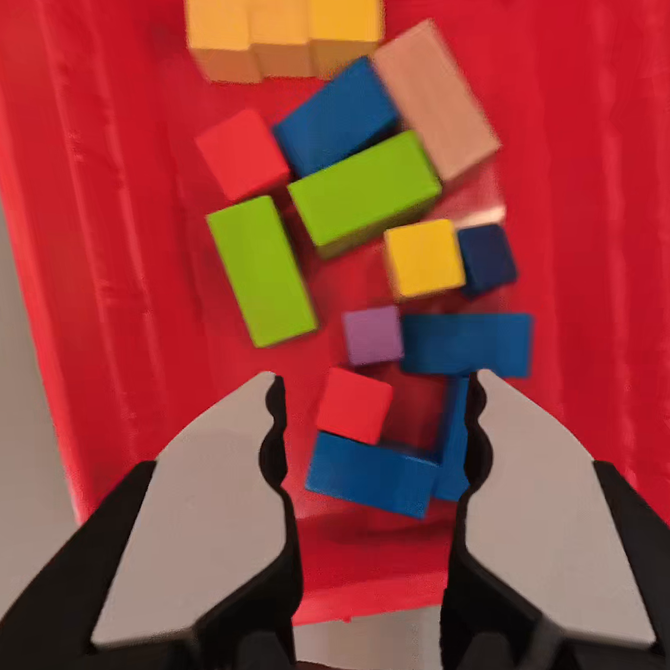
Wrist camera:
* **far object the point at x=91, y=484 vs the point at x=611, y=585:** The point at x=91, y=484
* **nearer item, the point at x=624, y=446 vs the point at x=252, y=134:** The point at x=624, y=446
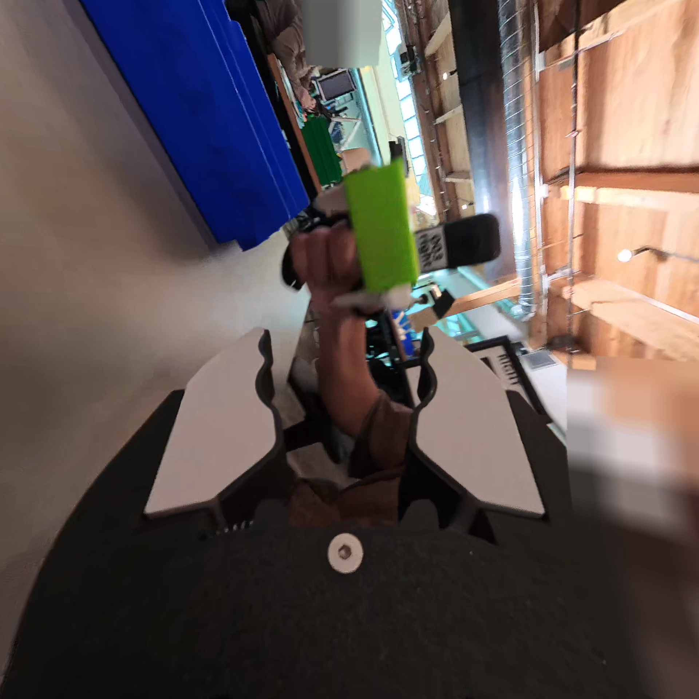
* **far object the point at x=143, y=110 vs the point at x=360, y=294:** The point at x=143, y=110
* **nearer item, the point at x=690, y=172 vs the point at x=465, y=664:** The point at x=465, y=664
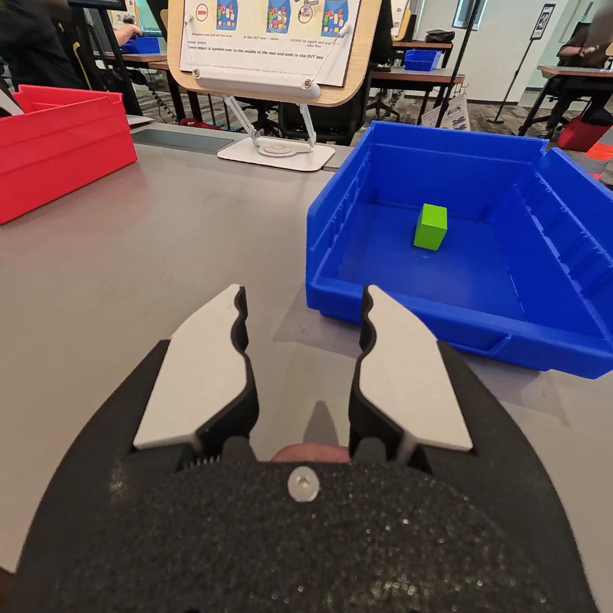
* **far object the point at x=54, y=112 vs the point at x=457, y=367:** The point at x=54, y=112
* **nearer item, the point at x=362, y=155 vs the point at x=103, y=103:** The point at x=362, y=155
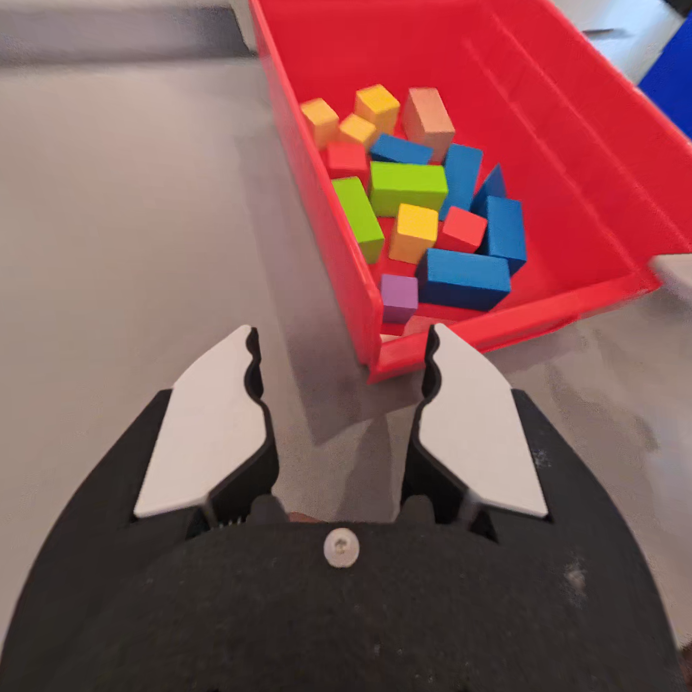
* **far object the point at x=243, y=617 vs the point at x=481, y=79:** The point at x=481, y=79
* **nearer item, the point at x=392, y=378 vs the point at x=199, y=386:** The point at x=199, y=386
